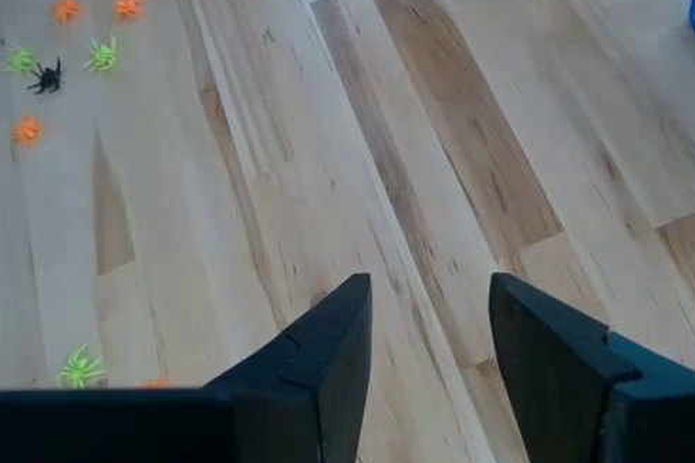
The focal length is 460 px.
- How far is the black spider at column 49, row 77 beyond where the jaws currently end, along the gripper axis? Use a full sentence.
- The forward offset of the black spider at column 49, row 77 from the gripper's fingertips along the gripper's axis is 30.3 centimeters.
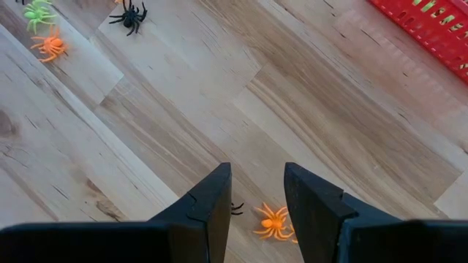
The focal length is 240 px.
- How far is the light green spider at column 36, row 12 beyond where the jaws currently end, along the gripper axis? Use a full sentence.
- The forward offset of the light green spider at column 36, row 12 from the gripper's fingertips along the gripper's axis is 14.8 centimeters.
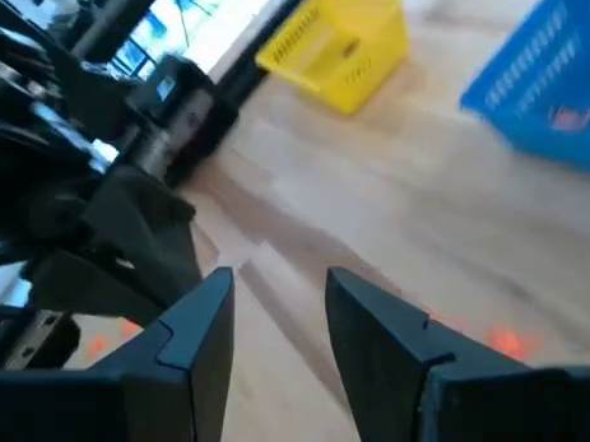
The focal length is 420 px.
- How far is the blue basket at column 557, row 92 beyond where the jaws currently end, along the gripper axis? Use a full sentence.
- The forward offset of the blue basket at column 557, row 92 from the gripper's fingertips along the gripper's axis is 19.9 centimeters.
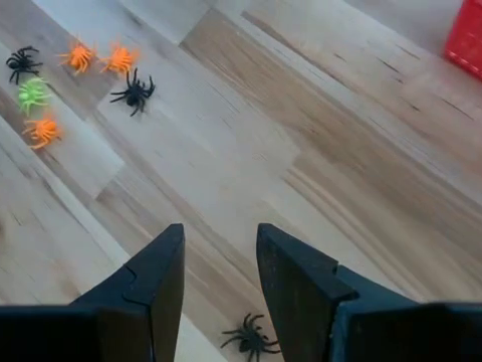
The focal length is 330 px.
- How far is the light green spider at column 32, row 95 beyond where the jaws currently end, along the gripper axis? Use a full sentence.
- The forward offset of the light green spider at column 32, row 95 from the gripper's fingertips along the gripper's axis is 17.4 centimeters.
